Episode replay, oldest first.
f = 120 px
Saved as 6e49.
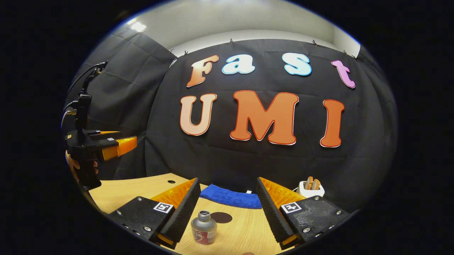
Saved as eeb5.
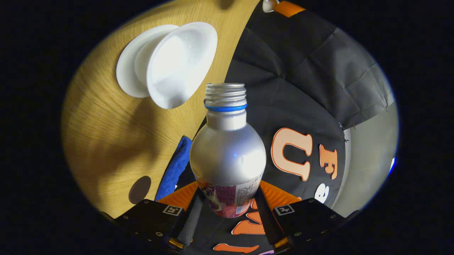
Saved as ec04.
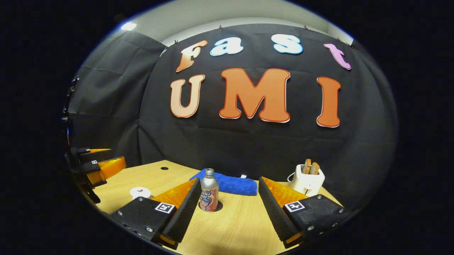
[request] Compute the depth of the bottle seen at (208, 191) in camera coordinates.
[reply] About 0.280 m.
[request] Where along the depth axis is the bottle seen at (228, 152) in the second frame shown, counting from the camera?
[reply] About 0.074 m.
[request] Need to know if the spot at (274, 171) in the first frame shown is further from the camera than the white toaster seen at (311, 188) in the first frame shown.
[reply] Yes.
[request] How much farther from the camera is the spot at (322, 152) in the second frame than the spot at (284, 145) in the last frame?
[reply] 0.080 m.
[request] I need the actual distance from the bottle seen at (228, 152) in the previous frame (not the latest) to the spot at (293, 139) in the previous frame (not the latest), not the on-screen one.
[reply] About 0.597 m.
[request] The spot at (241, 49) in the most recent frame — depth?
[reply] About 0.553 m.
